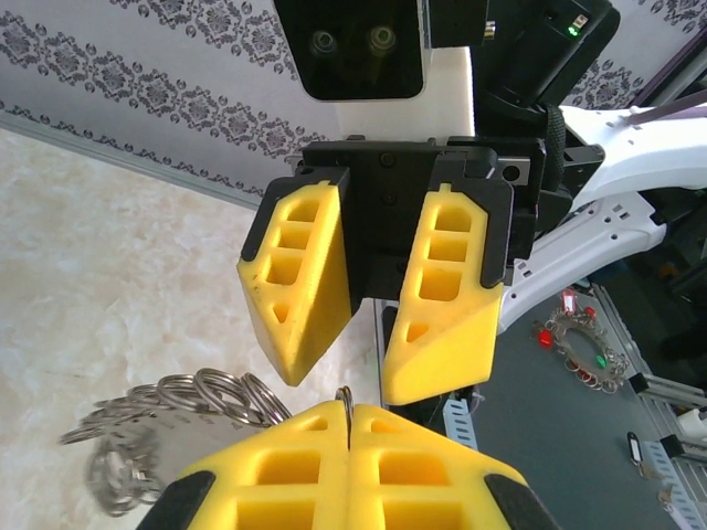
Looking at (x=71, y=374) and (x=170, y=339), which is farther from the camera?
(x=170, y=339)

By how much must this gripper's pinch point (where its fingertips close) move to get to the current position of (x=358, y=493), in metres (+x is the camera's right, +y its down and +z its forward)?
(0.001, -0.003, -0.034)

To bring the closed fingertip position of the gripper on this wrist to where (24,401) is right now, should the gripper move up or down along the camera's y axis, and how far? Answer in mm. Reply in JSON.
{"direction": "down", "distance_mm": 80}

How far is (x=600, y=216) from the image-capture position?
0.416 metres

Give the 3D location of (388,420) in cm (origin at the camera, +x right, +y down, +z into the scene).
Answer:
(0.8, 2.9, 8.2)

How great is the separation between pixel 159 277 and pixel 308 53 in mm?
435

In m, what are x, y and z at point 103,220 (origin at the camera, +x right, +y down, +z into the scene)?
(-0.298, -0.059, 0.529)

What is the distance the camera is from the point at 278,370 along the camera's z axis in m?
0.121

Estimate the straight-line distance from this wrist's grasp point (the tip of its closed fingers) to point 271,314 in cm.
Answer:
4.1

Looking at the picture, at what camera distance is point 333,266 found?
5.68 inches

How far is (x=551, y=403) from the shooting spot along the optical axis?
0.650 metres

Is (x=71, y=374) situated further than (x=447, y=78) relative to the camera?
Yes

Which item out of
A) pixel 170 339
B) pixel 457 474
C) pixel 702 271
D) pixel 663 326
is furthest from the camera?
pixel 702 271

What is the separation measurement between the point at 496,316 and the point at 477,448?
0.490m

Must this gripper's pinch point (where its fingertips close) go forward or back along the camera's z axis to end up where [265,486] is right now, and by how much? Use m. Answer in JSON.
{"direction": "back", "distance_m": 0.033}

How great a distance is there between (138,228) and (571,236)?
49.8cm

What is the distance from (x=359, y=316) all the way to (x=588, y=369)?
16.61 inches

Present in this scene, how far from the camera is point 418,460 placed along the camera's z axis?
7.2cm

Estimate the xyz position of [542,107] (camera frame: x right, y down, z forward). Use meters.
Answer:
(0.102, -0.083, 0.223)

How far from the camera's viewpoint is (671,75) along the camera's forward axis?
607 mm

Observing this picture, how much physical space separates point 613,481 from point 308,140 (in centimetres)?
66.1

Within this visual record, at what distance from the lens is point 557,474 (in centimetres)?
56.5

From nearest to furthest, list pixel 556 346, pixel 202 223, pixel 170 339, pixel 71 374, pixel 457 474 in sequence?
pixel 457 474, pixel 71 374, pixel 170 339, pixel 202 223, pixel 556 346

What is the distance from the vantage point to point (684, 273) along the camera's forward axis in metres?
3.255

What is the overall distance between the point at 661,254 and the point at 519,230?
13.545 ft

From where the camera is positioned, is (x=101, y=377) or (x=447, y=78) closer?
(x=447, y=78)

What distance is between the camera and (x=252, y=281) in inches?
5.05
